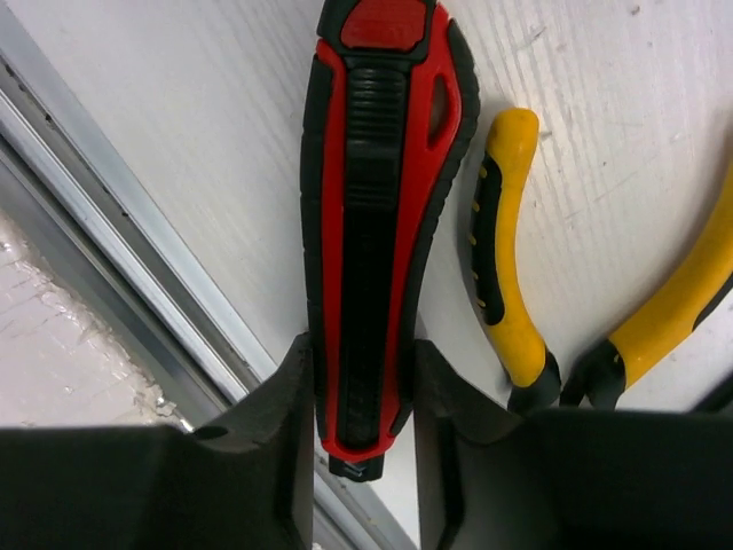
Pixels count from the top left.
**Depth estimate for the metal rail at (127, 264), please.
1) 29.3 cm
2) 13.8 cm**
2

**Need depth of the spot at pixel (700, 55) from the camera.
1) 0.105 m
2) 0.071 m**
1

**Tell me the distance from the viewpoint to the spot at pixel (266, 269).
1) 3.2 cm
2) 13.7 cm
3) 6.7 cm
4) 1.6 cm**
2

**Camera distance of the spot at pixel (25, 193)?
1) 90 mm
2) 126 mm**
2

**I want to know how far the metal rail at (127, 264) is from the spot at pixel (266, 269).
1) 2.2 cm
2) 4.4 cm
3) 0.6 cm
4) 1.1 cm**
2

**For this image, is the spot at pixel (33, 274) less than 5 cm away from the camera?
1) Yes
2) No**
2

